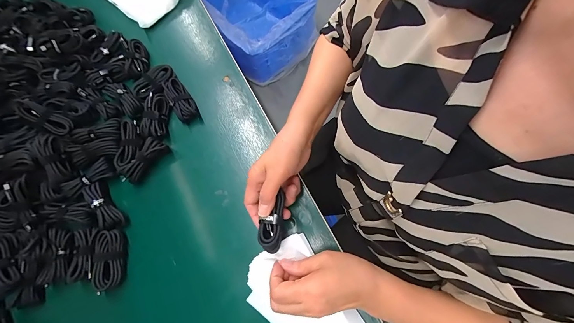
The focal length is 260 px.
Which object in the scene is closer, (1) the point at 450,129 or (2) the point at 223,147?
(1) the point at 450,129

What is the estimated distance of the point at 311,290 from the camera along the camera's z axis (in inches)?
10.62

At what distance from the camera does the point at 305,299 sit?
0.889ft

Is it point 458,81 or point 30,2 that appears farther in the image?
point 30,2

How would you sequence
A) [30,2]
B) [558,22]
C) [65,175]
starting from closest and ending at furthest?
[558,22] → [65,175] → [30,2]

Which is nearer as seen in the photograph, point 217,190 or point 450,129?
point 450,129

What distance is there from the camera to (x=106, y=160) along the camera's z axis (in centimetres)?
40.7

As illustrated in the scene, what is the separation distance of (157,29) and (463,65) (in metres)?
0.520

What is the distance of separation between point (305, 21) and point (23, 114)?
1.034 meters

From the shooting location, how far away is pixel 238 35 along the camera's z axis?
1.124 m

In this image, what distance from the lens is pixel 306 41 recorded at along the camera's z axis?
1277 mm

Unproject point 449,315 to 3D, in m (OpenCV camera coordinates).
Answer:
(0.174, 0.164, 0.276)

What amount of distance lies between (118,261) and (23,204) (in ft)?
0.550

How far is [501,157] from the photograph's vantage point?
168 mm

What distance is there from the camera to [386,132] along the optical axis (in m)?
0.243

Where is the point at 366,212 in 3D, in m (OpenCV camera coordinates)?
(0.114, 0.072, 0.366)

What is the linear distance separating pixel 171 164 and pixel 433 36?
39.2 cm

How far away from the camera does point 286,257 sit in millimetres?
325

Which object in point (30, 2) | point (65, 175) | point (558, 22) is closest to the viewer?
point (558, 22)

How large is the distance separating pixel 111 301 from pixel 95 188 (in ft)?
0.553

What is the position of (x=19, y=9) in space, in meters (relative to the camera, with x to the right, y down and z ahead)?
(-0.537, -0.305, 0.520)

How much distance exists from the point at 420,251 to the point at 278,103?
122.9 centimetres

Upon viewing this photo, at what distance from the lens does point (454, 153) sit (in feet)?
0.638
